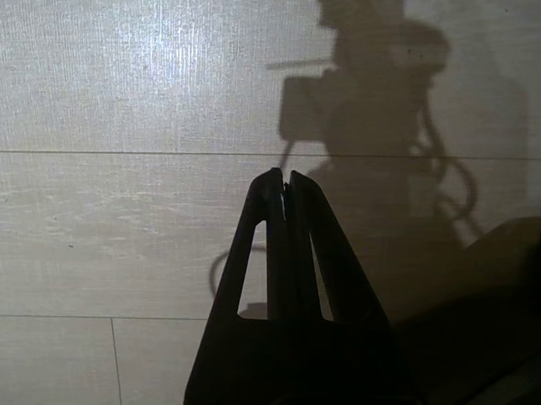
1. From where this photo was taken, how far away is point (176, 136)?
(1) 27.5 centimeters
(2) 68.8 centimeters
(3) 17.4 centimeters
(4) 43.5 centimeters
4
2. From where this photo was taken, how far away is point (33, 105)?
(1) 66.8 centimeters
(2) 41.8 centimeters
2
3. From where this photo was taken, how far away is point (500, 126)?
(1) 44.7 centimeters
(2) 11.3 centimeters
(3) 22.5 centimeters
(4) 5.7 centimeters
1
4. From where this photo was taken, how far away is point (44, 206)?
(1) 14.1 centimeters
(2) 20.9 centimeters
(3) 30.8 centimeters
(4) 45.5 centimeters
4
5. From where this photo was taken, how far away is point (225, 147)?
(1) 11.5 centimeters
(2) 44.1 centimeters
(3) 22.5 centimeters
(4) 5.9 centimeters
2
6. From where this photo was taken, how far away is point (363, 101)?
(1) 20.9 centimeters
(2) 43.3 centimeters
2
